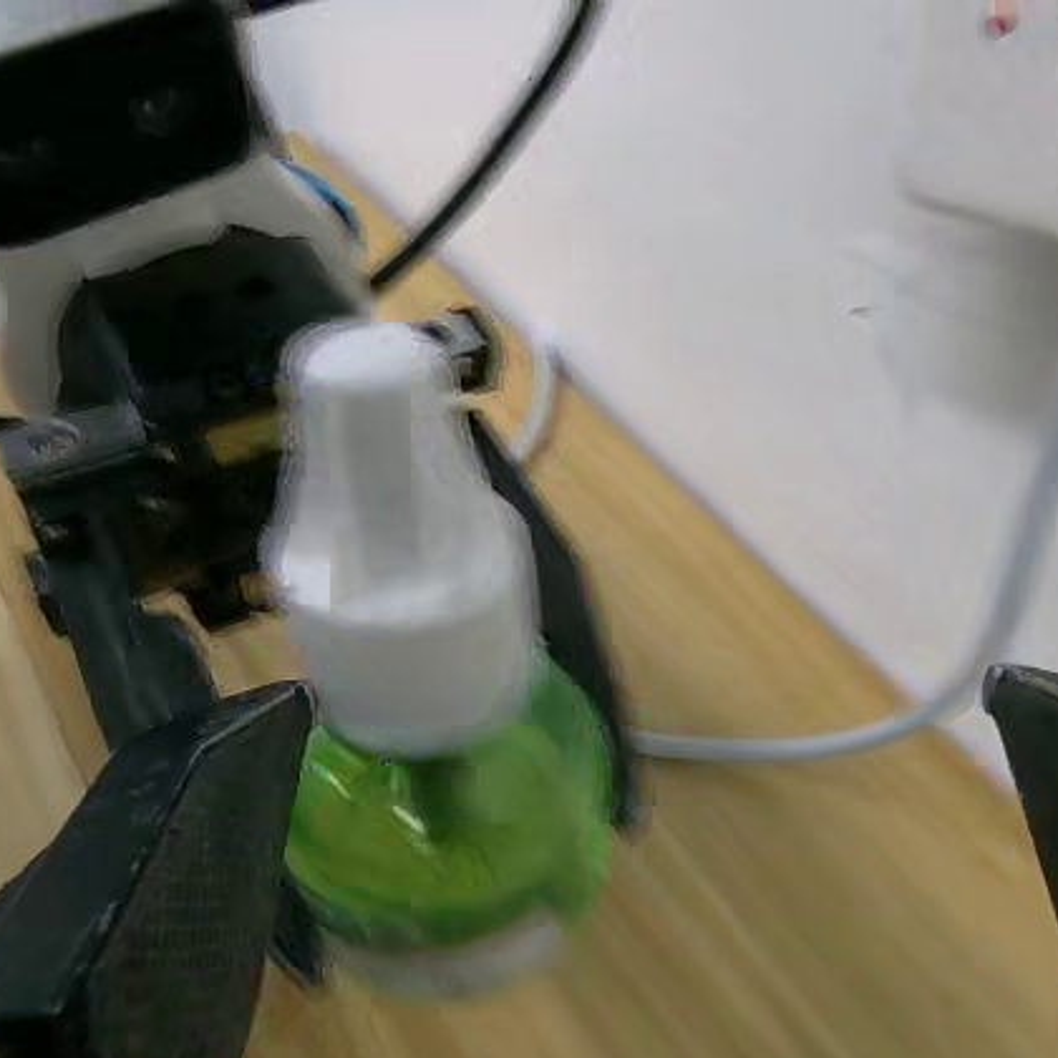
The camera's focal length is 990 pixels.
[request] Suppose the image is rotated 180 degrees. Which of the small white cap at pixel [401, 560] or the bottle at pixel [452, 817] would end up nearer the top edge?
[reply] the bottle
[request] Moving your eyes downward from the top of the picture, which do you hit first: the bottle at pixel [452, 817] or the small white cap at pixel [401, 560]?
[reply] the small white cap
